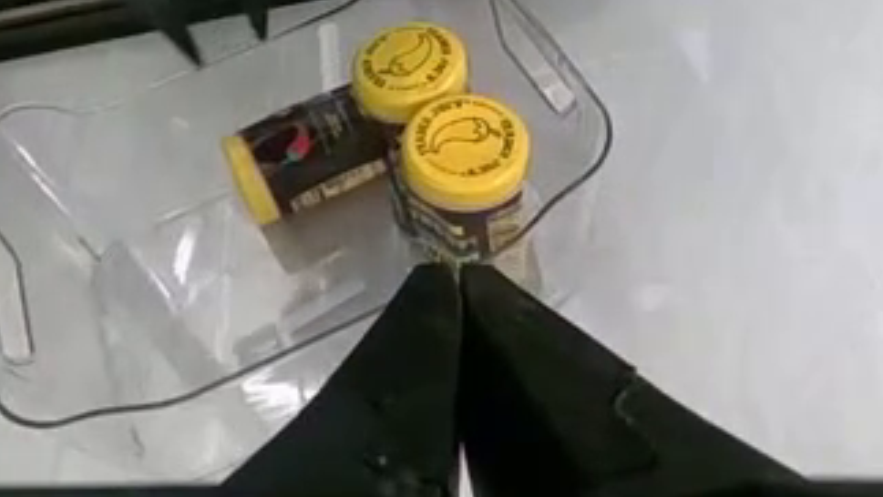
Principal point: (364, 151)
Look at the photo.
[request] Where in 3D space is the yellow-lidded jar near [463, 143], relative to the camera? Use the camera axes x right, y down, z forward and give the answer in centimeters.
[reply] 3.3, -0.2, 34.2
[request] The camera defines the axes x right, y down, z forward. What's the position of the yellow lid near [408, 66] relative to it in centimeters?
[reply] 1.4, -3.4, 37.4
